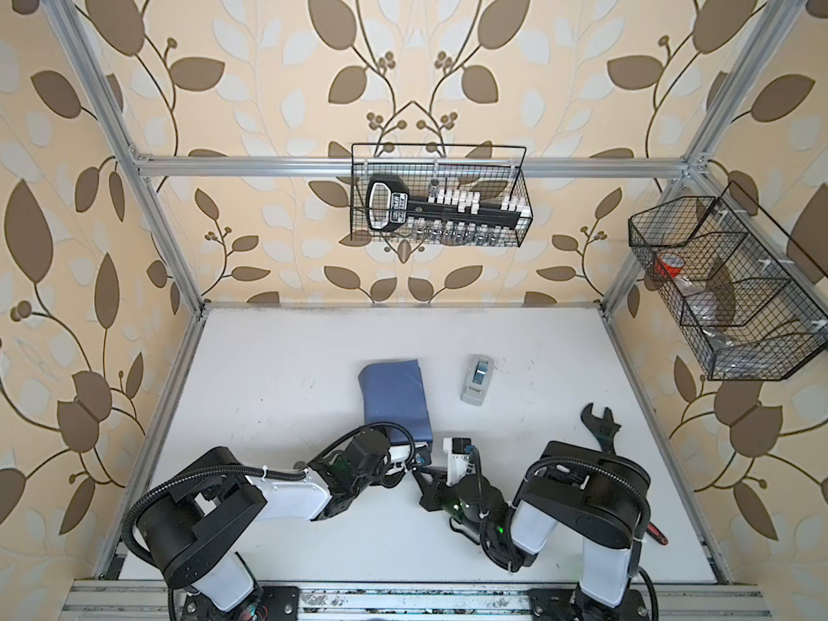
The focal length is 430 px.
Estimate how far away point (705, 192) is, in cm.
87.2
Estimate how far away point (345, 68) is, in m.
0.80
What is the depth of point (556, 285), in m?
1.20
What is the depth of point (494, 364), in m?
1.09
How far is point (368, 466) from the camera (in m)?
0.71
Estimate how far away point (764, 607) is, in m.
0.76
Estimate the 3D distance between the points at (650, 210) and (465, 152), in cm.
38.4
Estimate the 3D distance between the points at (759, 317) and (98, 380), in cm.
122.1
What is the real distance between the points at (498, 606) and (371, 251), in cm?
82.6
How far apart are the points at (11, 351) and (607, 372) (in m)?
1.22
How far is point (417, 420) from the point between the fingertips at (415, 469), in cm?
10.2
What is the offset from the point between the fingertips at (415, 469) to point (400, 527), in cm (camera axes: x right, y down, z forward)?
-3.5, 9.8, -5.5
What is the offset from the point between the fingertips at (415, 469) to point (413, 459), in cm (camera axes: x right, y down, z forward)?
-1.6, -5.5, -13.3
